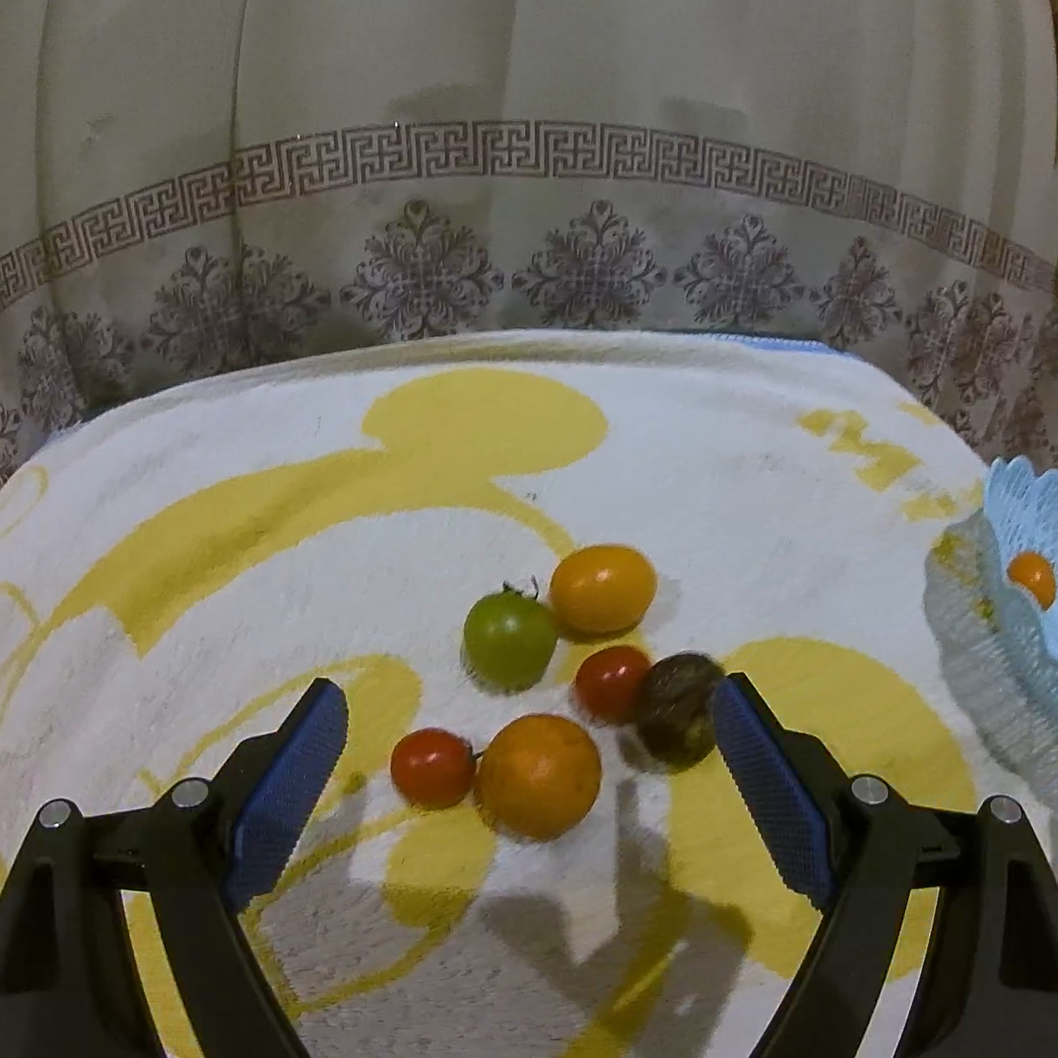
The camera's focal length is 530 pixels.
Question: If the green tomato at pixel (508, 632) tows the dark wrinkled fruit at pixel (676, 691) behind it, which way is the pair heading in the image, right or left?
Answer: Left.

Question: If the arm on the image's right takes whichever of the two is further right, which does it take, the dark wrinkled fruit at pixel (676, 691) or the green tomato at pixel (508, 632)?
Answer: The dark wrinkled fruit.

